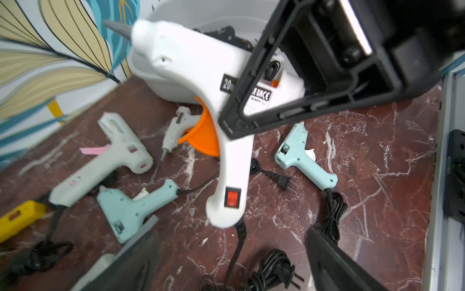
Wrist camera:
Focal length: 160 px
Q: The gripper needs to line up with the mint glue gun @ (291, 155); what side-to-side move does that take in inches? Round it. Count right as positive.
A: 4
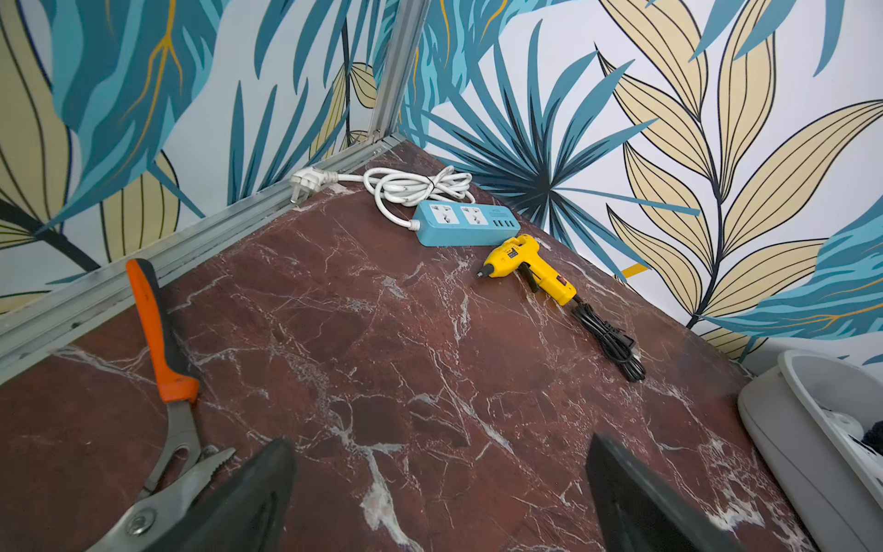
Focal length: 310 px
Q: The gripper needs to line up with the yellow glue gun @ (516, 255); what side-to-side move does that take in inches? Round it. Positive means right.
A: 4
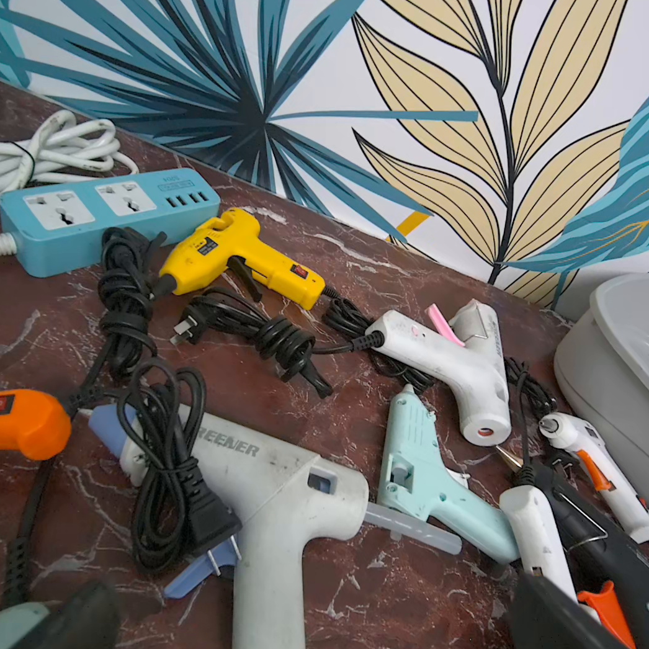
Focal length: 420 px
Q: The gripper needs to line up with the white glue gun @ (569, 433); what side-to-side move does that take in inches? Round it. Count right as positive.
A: 9
